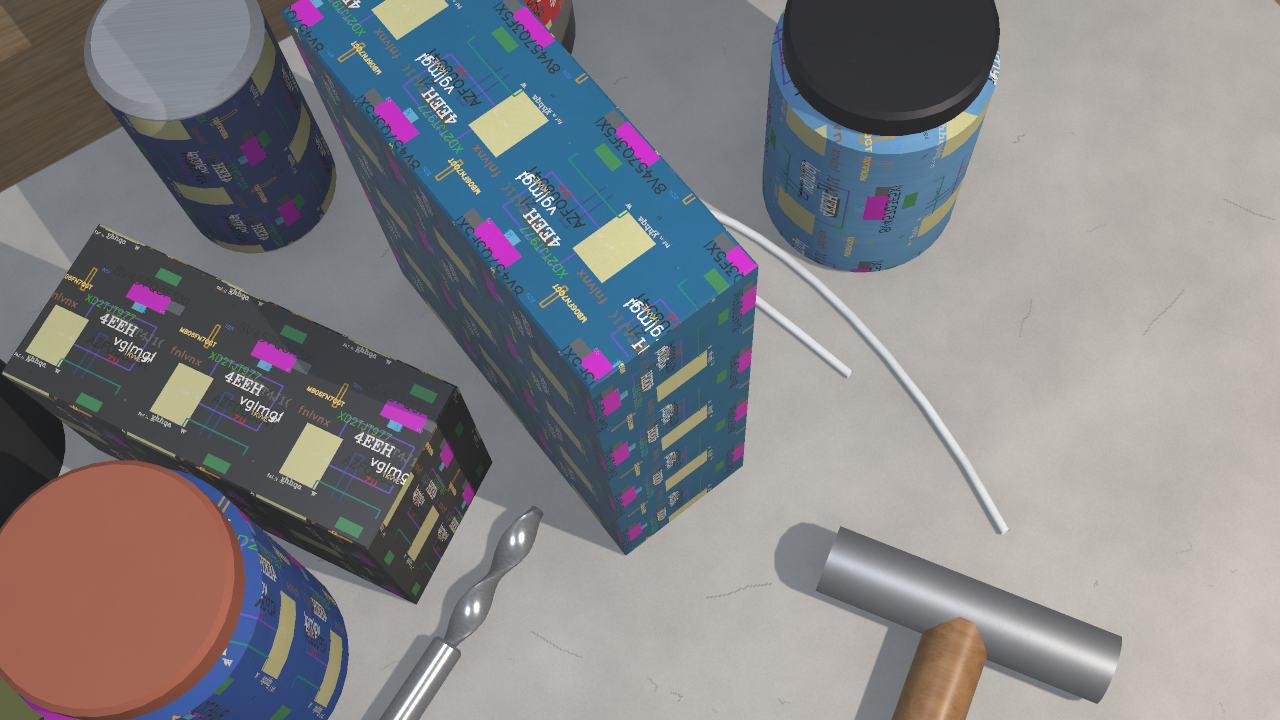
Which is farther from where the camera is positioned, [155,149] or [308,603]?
[155,149]

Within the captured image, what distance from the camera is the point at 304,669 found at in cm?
52.3

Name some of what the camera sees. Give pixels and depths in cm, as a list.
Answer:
- jar (874, 123): 52.0 cm

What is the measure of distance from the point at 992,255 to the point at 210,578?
13.73 inches

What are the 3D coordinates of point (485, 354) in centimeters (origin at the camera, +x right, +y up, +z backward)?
(-5.8, 0.2, -56.9)

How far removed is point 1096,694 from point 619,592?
0.181 m

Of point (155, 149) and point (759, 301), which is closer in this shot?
point (155, 149)

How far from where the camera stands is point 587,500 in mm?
587

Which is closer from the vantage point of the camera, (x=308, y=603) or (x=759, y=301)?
(x=308, y=603)

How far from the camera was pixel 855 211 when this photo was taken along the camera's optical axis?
1.891ft

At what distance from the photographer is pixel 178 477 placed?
1.515 feet

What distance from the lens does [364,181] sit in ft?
1.804

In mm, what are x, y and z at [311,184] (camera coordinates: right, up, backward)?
(-136, 72, -625)

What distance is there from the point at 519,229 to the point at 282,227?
0.233 metres

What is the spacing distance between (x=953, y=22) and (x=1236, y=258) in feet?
0.619

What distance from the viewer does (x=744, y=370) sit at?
498 mm

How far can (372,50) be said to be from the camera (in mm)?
451

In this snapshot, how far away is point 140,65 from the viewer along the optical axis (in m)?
0.542
